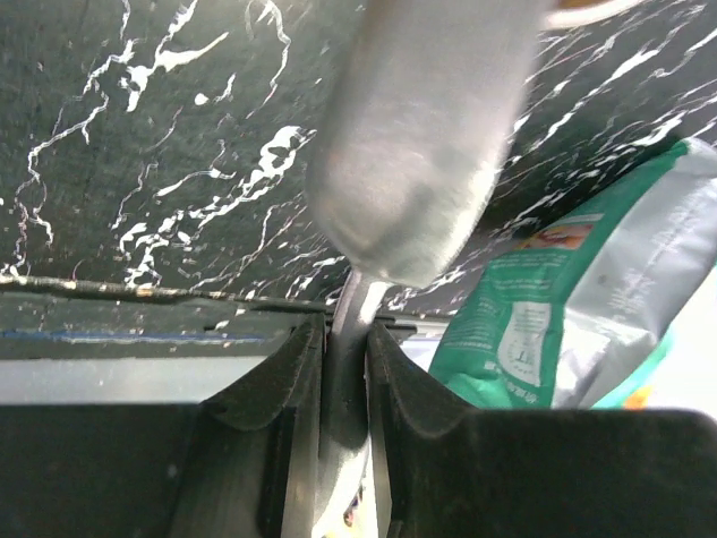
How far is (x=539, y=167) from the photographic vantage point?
394 mm

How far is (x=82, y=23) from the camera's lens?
0.183m

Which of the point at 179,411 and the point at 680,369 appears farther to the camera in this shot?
the point at 680,369

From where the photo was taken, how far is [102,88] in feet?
0.688

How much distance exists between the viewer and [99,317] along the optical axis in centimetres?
39.9

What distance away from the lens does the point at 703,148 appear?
421mm

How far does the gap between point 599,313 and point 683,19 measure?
0.656 ft

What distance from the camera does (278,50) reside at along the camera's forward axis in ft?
0.726

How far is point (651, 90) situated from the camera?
34.5cm

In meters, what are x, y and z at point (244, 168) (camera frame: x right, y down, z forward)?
(-0.074, -0.065, 0.286)

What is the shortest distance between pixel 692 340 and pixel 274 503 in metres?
0.368

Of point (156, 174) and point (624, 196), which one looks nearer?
point (156, 174)

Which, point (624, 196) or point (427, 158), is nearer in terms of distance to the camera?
point (427, 158)

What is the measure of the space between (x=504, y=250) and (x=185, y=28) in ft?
1.420

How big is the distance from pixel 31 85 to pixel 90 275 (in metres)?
0.172

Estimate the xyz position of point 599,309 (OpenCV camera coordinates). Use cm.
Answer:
(18.0, 3.0, 33.1)

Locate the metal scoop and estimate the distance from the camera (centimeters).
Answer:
(420,145), 11.5 centimeters

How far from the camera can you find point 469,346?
382mm
